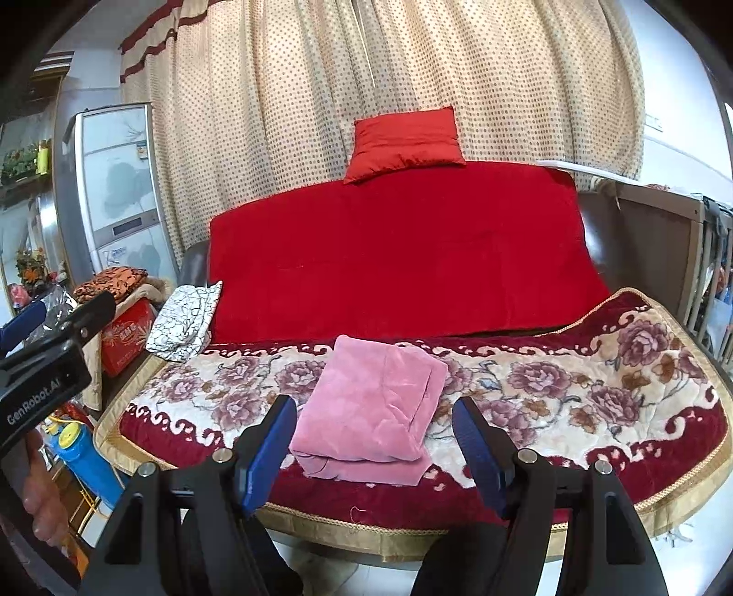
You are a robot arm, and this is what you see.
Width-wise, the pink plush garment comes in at 19.7 centimetres.
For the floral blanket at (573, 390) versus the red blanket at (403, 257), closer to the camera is the floral blanket.
